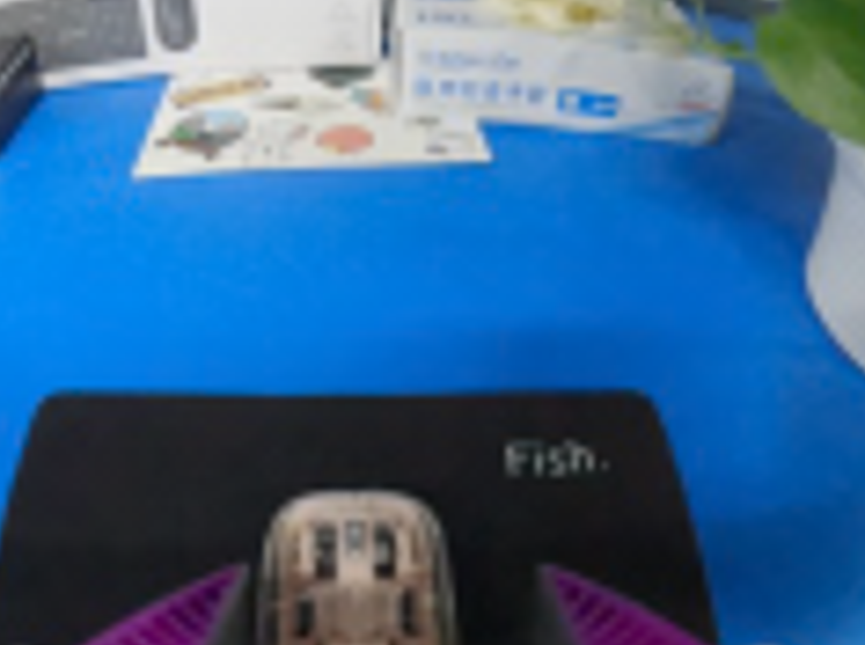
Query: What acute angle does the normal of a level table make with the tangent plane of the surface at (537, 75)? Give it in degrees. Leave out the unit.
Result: 1
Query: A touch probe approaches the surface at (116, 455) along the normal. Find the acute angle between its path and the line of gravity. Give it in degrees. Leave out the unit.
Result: 1
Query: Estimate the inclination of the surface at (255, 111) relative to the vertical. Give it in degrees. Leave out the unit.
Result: 89
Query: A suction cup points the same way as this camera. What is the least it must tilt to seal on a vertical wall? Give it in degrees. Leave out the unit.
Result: 48
